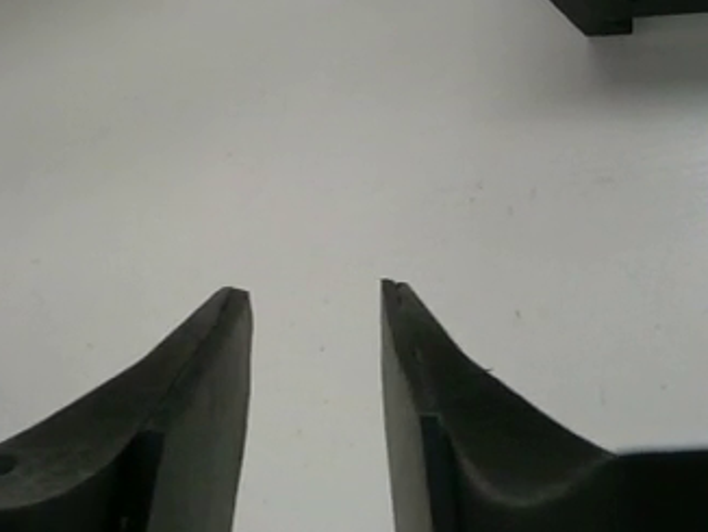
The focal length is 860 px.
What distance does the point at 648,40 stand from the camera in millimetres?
341

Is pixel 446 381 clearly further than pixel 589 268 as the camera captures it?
No

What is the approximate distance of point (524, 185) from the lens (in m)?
0.365

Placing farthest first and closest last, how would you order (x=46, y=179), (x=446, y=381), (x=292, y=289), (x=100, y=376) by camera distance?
(x=46, y=179) → (x=100, y=376) → (x=292, y=289) → (x=446, y=381)

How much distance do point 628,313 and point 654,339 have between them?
0.014 meters

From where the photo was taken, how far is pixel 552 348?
350 mm

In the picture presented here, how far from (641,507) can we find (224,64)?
0.467m

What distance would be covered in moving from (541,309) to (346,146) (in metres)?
0.129

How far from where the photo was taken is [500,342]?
1.191 ft

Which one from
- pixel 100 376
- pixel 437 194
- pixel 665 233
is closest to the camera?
pixel 665 233

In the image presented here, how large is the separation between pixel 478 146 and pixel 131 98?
24.2 cm

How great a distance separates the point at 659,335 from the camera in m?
0.327

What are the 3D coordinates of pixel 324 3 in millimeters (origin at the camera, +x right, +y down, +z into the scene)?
(-15, -138, 441)

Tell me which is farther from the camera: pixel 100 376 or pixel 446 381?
pixel 100 376

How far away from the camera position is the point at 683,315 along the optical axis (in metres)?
0.323

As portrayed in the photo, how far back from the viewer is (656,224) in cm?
33.2

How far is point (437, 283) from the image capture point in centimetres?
38.3

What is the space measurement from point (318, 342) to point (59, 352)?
0.639 ft

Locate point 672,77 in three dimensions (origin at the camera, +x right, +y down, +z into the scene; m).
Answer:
(0.126, -0.075, 0.335)

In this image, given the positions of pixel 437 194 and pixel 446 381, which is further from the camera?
pixel 437 194

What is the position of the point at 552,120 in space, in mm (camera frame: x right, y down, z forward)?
(84, -62, 361)

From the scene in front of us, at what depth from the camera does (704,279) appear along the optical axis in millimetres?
320

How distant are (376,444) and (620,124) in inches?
6.84
